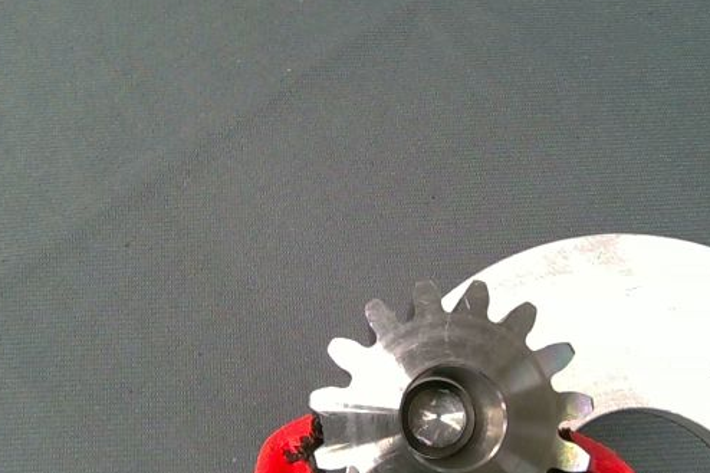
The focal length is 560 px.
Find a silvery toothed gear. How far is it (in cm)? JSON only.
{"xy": [447, 417], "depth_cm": 7.8}
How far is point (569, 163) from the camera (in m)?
0.151
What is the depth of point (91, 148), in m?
0.153
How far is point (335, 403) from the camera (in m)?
0.081
